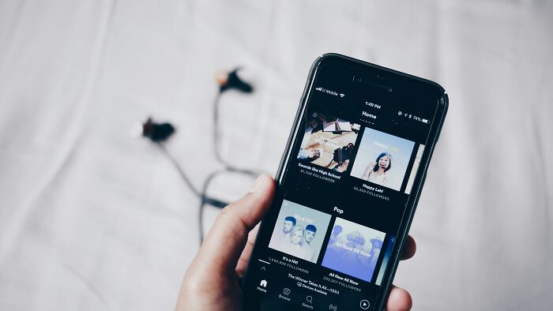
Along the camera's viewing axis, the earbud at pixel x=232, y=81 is 0.37 m out.
